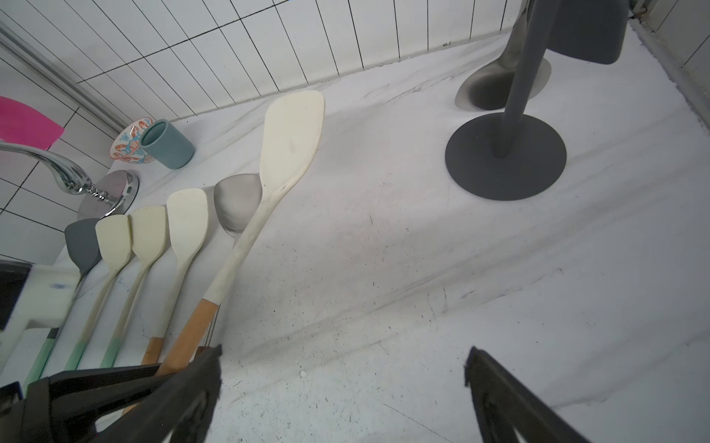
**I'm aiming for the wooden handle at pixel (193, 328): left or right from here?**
From what I can see, left.

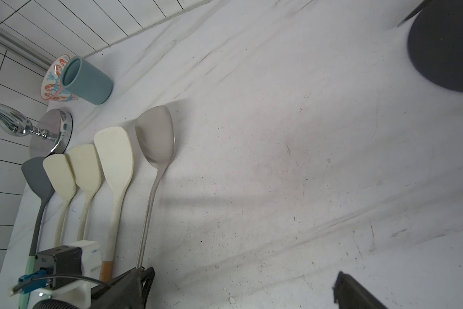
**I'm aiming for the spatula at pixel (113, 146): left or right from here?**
From what I can see, left.

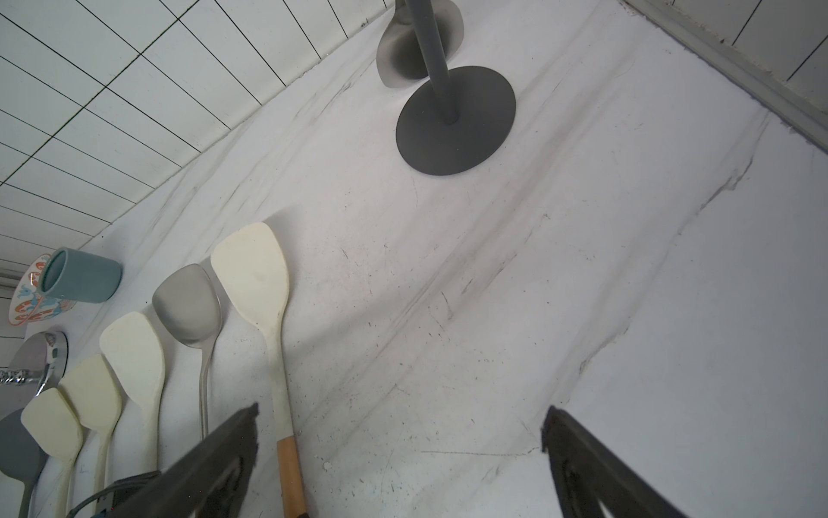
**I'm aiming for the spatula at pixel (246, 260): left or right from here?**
From what I can see, left.

